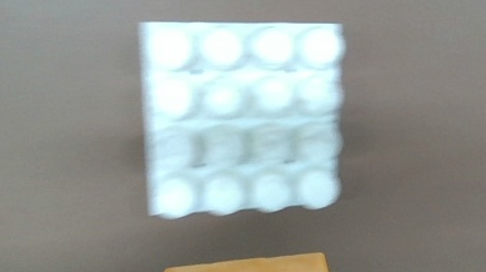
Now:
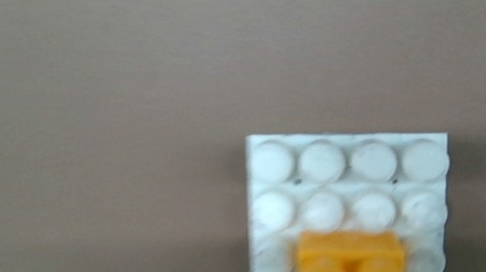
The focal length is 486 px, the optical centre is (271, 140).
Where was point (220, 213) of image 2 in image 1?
[116, 113]
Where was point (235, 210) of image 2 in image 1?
[132, 108]
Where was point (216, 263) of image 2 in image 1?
[115, 167]
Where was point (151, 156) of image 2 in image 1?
[32, 53]
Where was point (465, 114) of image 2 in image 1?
[353, 0]
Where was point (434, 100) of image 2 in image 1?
out of view
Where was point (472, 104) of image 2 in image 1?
out of view
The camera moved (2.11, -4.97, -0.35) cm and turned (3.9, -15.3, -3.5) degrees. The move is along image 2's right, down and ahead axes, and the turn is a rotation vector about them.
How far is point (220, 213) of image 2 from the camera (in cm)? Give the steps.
In image 1: (116, 113)
Lens distortion: small
Corrected for the turn = (116, 113) rotated by (-3.9, 15.3, 3.5) degrees = (252, 142)
Shift in y = 142 - 213 = -71 px
Pixels from centre = 142 - 140 = 2 px
Depth = (focal length * move down - pixels from centre * move ahead) / shift = (486 * (-4.97) - 2 * (-0.35)) / (-71) = (-2415.42 - (-0.7)) / (-71) = -2414.72 / (-71) = 34.0 cm
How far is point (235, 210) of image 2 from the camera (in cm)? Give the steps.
In image 1: (132, 108)
Lens distortion: small
Corrected for the turn = (132, 108) rotated by (-3.9, 15.3, 3.5) degrees = (267, 138)
Shift in y = 138 - 210 = -72 px
Pixels from centre = 138 - 140 = -2 px
Depth = (focal length * move down - pixels from centre * move ahead) / shift = (486 * (-4.97) - (-2) * (-0.35)) / (-72) = (-2415.42 - 0.7) / (-72) = -2416.12 / (-72) = 33.6 cm
